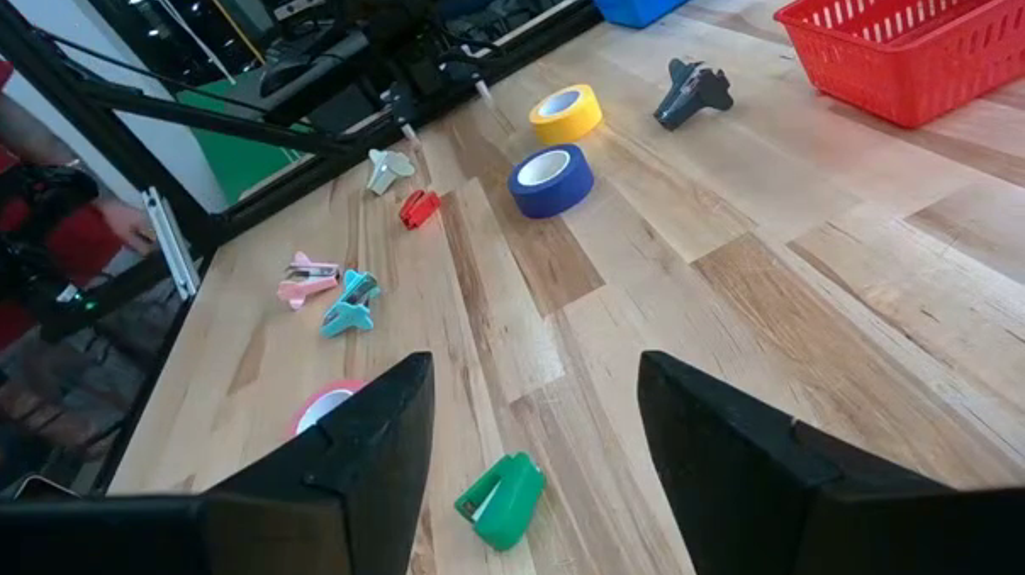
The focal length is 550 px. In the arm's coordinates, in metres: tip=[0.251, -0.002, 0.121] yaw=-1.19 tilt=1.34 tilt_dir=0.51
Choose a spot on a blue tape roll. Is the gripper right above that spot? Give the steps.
Blue tape roll: pixel (552, 178)
Where the gripper would land: below the image
Offset right in the image: about -0.013 m
Offset up in the image: about 0.287 m
Image right, in the arm's axes = (cos(yaw), sin(yaw)) = (cos(-1.19), sin(-1.19)) = (0.372, -0.928)
Image up, in the arm's axes = (-sin(yaw), cos(yaw)) = (0.928, 0.372)
Move = offset right * image right + offset up * image up = -0.013 * (0.372, -0.928) + 0.287 * (0.928, 0.372) = (0.262, 0.119) m
Goal = tip + move = (0.251, -0.002) + (0.262, 0.119) = (0.513, 0.117) m
Length of the move = sqrt(0.262^2 + 0.119^2) = 0.288 m
Lined up (within 0.02 m)? 0.288 >= 0.02, so no
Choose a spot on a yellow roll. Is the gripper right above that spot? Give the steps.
Yellow roll: pixel (567, 114)
Where the gripper would land: below the image
Offset right in the image: about 0.013 m
Offset up in the image: about 0.387 m
Image right, in the arm's axes = (cos(yaw), sin(yaw)) = (cos(-1.19), sin(-1.19)) = (0.372, -0.928)
Image up, in the arm's axes = (-sin(yaw), cos(yaw)) = (0.928, 0.372)
Move = offset right * image right + offset up * image up = 0.013 * (0.372, -0.928) + 0.387 * (0.928, 0.372) = (0.364, 0.132) m
Goal = tip + move = (0.251, -0.002) + (0.364, 0.132) = (0.615, 0.130) m
Length of the move = sqrt(0.364^2 + 0.132^2) = 0.387 m
Lined up (within 0.02 m)? 0.387 >= 0.02, so no
